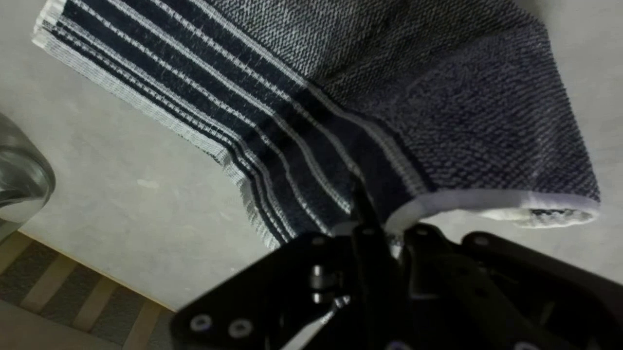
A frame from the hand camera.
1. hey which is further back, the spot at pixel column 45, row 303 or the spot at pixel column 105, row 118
the spot at pixel column 45, row 303
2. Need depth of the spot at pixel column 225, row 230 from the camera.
about 41.4 centimetres
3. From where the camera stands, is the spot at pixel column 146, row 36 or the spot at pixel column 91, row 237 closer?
the spot at pixel column 146, row 36
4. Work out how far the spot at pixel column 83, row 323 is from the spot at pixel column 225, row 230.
about 23.6 centimetres
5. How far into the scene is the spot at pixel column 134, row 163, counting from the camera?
about 36.8 centimetres
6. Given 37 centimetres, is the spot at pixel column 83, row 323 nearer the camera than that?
nope
